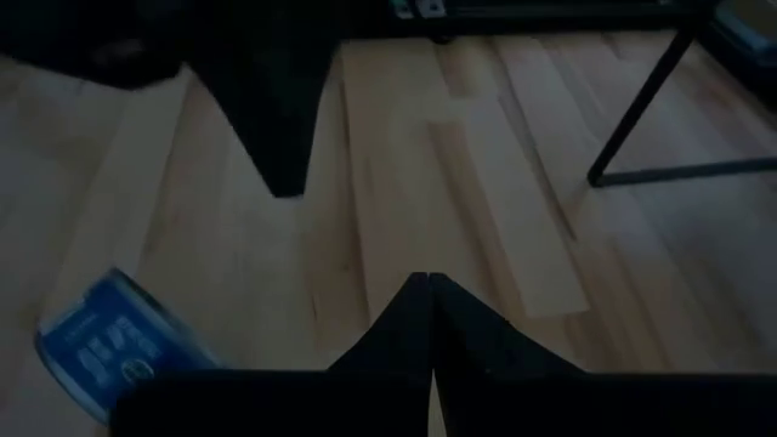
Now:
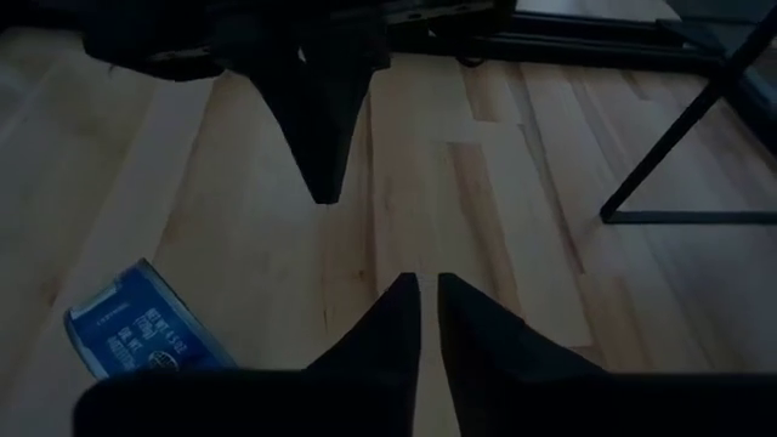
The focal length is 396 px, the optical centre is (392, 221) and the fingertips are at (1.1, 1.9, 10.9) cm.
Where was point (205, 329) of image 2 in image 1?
[186, 334]
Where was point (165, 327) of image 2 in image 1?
[137, 334]
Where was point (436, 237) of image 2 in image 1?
[421, 219]
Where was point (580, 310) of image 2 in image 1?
[574, 276]
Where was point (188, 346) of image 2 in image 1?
[164, 352]
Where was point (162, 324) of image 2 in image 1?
[133, 332]
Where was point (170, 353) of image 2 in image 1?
[144, 360]
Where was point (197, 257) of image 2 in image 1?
[181, 267]
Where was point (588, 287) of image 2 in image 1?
[580, 253]
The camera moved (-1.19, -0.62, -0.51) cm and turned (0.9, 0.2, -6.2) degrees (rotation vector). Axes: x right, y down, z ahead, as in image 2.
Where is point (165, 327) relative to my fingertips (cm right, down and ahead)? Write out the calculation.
In image 1: (137, 334)
Lens distortion: small
Corrected for the turn = (137, 334) rotated by (-0.9, -0.2, 6.2) degrees = (123, 312)
Shift in x = 123 - 165 = -42 px
Pixels from centre = 123 - 392 = -269 px
Depth = (focal length * move right - pixels from centre * move ahead) / shift = (396 * (-1.19) - (-269) * (-0.51)) / (-42) = (-471.24 - 137.19) / (-42) = -608.43 / (-42) = 14.5 cm
Right of the camera = (x - centre x) * depth / focal length = (165 - 392) * 14.5 / 396 = -8.3 cm
Down from the camera = (y - centre y) * depth / focal length = (327 - 221) * 14.5 / 396 = 3.9 cm
Offset = (right, down, depth) - fingertips = (-8.3, 3.9, 14.5) - (1.1, 1.9, 10.9) = (-9.4, 2.0, 3.6) cm
Would closing now pinch that exact spot? no
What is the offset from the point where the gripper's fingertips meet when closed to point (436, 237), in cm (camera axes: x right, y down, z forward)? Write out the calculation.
In image 1: (421, 219)
Lens distortion: small
Corrected for the turn = (421, 219) rotated by (-0.9, -0.2, 6.2) degrees = (419, 228)
Shift in x = 419 - 436 = -17 px
Pixels from centre = 419 - 392 = 27 px
Depth = (focal length * move right - pixels from centre * move ahead) / shift = (396 * (-1.19) - 27 * (-0.51)) / (-17) = (-471.24 - (-13.77)) / (-17) = -457.47 / (-17) = 26.9 cm
Right of the camera = (x - centre x) * depth / focal length = (436 - 392) * 26.9 / 396 = 3.0 cm
Down from the camera = (y - centre y) * depth / focal length = (237 - 221) * 26.9 / 396 = 1.1 cm
Offset = (right, down, depth) - fingertips = (3.0, 1.1, 26.9) - (1.1, 1.9, 10.9) = (1.9, -0.8, 16.0) cm
Would closing now pinch that exact spot? no
